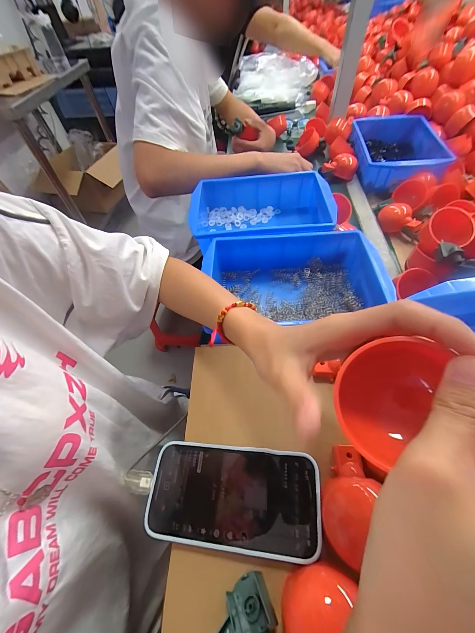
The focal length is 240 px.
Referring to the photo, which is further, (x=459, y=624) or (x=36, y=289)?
(x=36, y=289)

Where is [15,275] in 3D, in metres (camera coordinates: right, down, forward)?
(-0.176, -0.032, 0.200)

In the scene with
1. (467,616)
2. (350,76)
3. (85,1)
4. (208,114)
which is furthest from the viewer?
(85,1)

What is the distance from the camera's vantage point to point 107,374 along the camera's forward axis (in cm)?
27.2

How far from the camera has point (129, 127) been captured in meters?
0.566

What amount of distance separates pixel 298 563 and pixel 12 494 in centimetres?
20.7

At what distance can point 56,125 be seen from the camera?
1.580 metres

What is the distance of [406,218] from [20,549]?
2.199 ft

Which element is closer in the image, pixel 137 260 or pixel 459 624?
pixel 459 624

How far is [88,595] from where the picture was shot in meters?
0.208

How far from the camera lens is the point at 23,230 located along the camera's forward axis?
19.8 centimetres

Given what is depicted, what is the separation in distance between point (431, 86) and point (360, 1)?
33.7cm

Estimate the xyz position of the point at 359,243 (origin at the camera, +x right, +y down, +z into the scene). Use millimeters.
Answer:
(196, -116, 387)

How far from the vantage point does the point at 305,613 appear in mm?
160

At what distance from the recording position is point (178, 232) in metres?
0.717

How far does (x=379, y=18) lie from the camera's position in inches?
51.50

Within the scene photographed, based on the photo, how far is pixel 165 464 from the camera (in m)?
0.232

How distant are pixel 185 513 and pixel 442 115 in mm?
1021

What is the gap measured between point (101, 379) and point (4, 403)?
11.1cm

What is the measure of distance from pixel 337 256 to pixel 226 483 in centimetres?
36.1

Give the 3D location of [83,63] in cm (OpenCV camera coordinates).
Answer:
(-82.8, -136.8, 138.5)

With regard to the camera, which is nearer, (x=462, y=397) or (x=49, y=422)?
(x=462, y=397)

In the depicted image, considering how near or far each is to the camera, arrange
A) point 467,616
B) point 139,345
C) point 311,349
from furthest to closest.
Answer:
point 139,345 → point 311,349 → point 467,616
